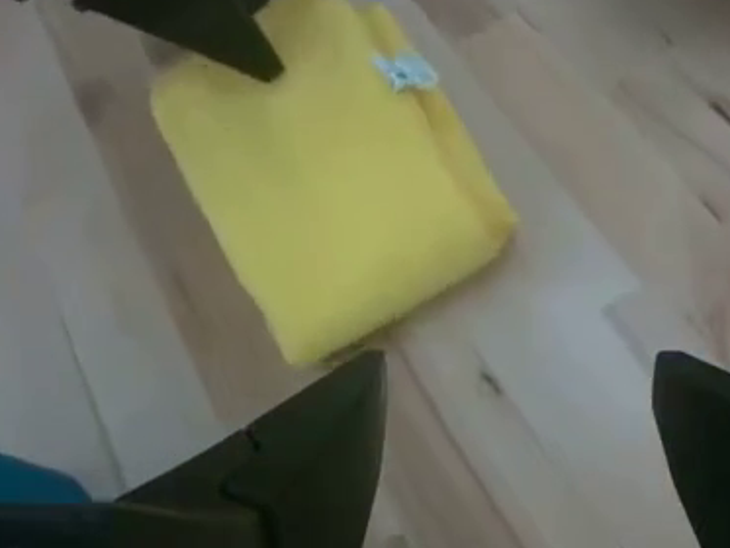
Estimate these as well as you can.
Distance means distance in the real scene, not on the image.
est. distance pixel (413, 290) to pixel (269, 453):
0.185 m
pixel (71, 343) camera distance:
0.302 m
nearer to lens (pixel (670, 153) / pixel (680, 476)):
pixel (680, 476)
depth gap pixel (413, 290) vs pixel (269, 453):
0.182 m
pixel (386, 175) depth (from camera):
0.260 m
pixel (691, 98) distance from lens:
0.267 m
